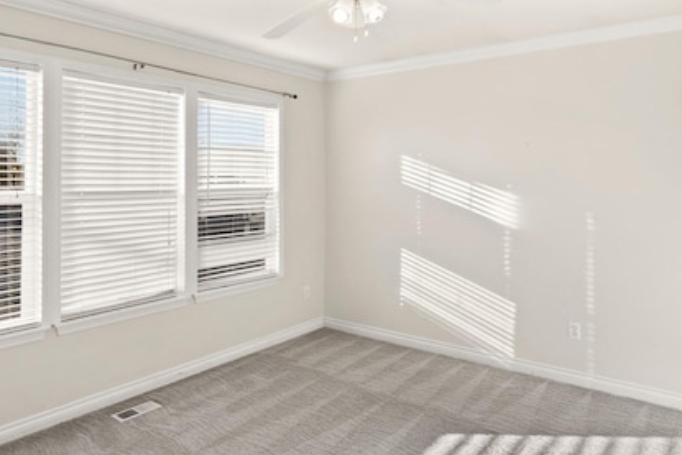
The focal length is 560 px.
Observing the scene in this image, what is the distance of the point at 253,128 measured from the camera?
15.8 feet

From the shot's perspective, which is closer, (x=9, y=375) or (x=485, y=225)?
(x=9, y=375)

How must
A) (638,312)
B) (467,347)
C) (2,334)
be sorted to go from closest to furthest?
(2,334), (638,312), (467,347)

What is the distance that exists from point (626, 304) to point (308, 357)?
2.42 meters

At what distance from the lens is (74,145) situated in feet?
11.3

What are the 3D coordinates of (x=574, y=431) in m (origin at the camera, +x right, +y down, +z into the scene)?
(1.39, 1.23, 3.38)

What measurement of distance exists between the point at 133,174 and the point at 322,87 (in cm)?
233

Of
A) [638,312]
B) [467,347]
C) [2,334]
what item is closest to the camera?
[2,334]

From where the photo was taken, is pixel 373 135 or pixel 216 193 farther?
pixel 373 135

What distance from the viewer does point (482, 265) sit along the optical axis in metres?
4.57

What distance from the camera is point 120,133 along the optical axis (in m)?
3.72

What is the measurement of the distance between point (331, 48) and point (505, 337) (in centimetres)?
265

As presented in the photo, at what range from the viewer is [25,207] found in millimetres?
3207

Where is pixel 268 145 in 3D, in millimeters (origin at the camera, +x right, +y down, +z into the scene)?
(-640, -712, 4992)

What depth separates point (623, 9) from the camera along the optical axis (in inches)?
141

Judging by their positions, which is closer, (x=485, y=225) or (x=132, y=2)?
(x=132, y=2)

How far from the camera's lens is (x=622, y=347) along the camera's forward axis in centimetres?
395

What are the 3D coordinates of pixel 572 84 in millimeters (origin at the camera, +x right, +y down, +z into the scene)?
(1618, -991, 4143)

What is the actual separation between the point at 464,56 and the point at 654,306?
2.31 metres

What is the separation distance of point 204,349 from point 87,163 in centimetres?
167

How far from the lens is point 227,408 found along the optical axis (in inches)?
142

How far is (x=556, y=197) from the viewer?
4.22 meters

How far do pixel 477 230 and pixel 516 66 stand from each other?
126cm
